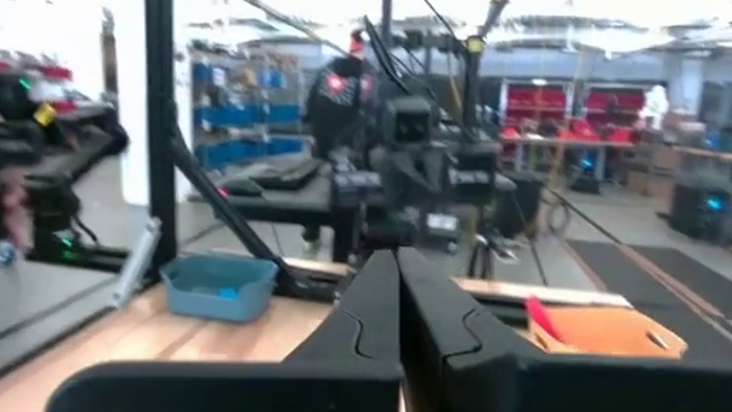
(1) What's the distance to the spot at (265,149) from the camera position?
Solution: 4.88 meters
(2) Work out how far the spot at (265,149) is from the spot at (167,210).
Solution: 4.26 meters
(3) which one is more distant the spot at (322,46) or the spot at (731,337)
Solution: The spot at (322,46)
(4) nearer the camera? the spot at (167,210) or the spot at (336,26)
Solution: The spot at (167,210)
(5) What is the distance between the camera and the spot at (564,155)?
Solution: 4.95 meters
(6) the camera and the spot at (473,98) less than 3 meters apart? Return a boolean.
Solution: True
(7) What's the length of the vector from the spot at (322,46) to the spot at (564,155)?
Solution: 2.82 meters
